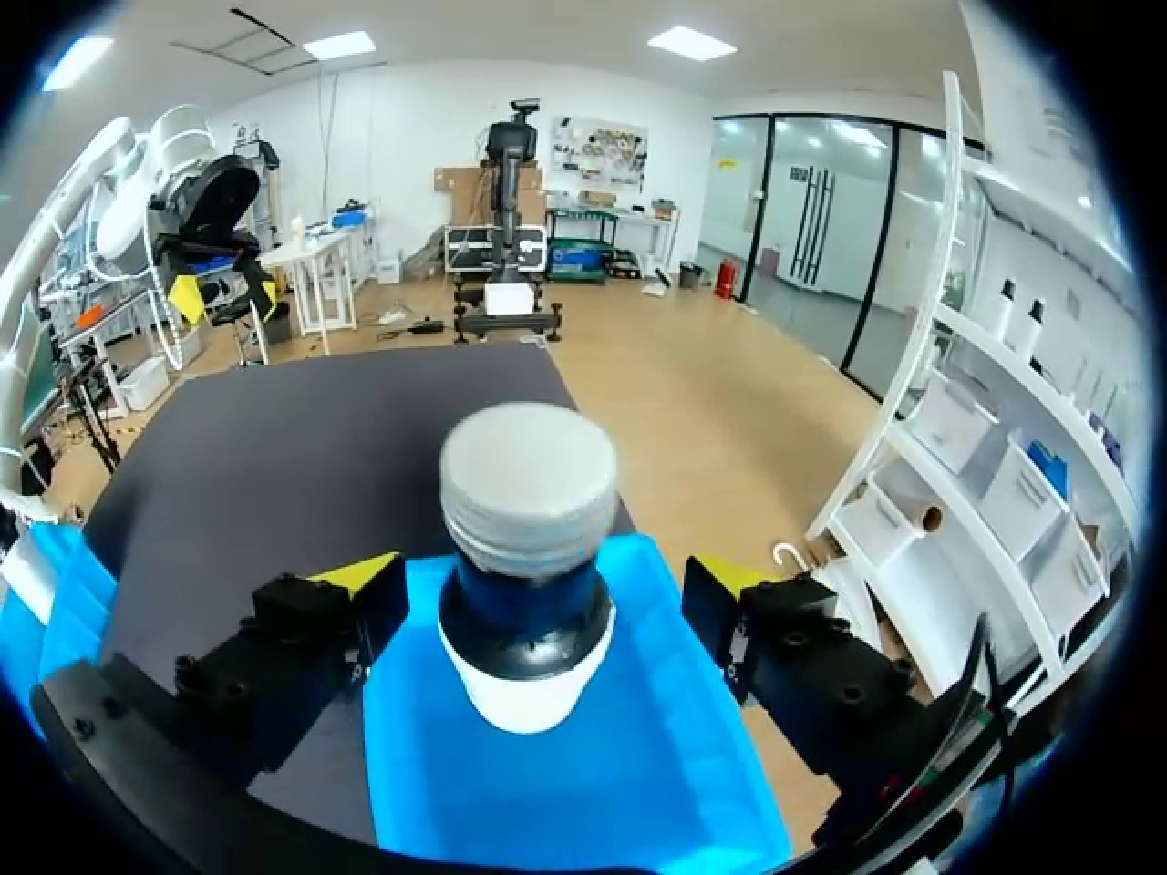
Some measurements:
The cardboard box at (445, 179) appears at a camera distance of 314.9 centimetres.
